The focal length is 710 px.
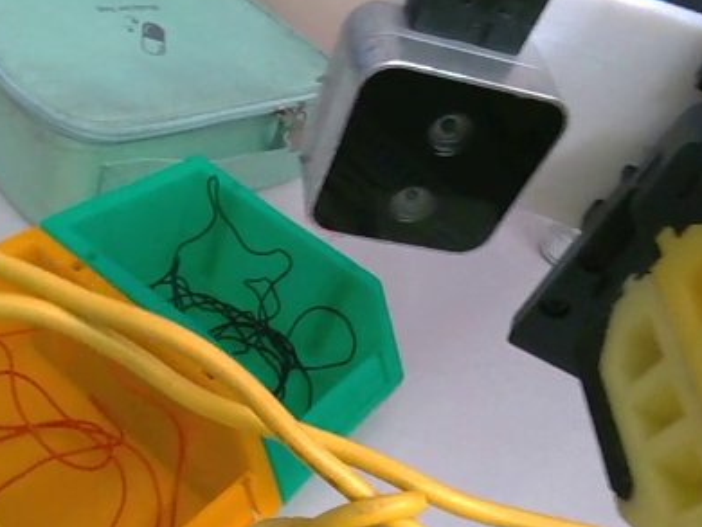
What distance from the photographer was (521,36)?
0.432 ft

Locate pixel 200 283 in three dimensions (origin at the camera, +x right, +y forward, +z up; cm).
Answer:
(-9.8, 45.5, -1.3)

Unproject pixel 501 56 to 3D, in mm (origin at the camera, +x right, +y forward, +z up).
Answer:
(27, 133, 38)

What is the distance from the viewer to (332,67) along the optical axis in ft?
0.455

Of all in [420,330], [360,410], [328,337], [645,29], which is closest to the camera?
[645,29]

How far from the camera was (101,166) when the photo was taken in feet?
1.406

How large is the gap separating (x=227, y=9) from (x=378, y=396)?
0.357 metres

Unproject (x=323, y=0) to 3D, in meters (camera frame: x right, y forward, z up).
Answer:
(-0.034, 0.845, 0.308)

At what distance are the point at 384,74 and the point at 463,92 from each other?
0.015 metres

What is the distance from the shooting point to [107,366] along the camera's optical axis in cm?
34.6

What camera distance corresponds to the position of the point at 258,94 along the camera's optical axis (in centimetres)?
49.8

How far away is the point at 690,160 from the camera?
12.3cm

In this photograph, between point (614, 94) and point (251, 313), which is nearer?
point (614, 94)

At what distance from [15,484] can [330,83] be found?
0.900 ft

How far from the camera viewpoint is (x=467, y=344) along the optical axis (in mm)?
507

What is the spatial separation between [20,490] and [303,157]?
255mm

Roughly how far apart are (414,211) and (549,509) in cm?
33.1

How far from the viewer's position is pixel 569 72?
147mm

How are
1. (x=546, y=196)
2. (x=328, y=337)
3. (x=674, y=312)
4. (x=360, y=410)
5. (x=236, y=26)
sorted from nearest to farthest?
(x=674, y=312)
(x=546, y=196)
(x=360, y=410)
(x=328, y=337)
(x=236, y=26)

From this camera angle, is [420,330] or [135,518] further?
[420,330]

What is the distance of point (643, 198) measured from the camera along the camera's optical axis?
5.22 inches

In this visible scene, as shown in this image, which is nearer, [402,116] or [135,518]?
[402,116]

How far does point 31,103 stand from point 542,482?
38.2 centimetres
